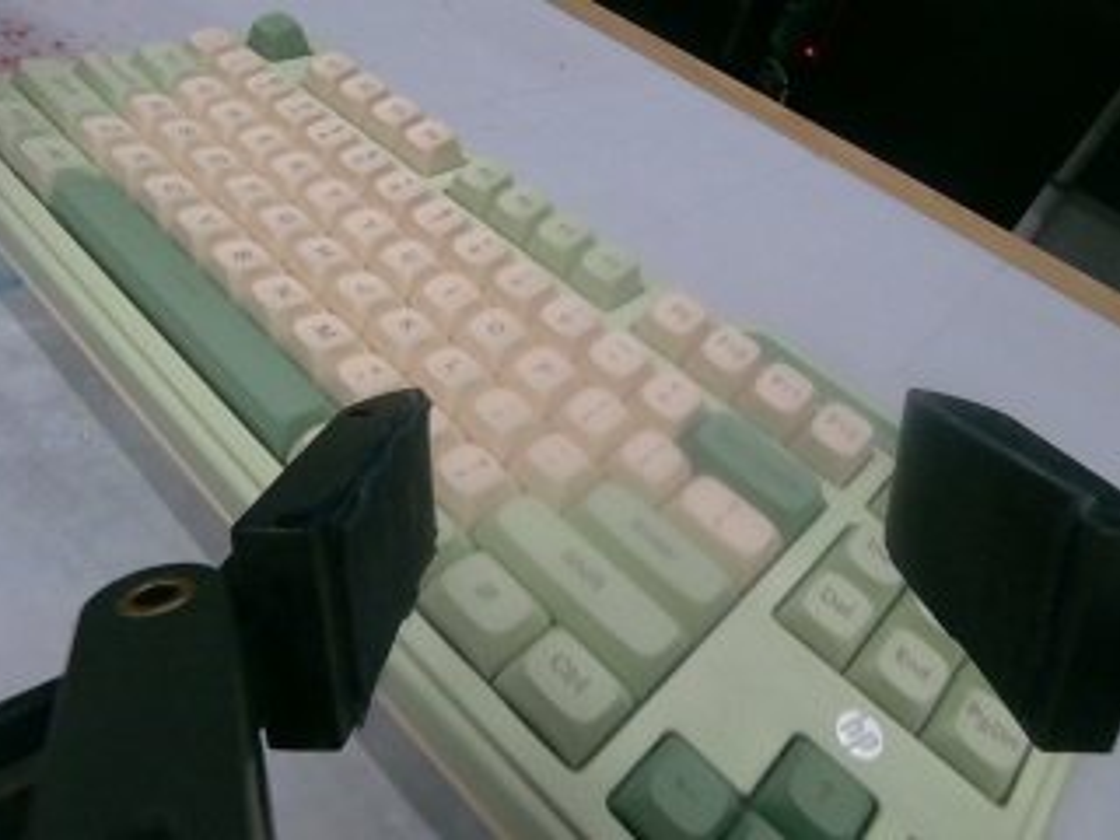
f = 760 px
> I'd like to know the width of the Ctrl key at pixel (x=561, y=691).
about 2.1 centimeters
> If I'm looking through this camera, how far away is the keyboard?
about 15.7 centimeters
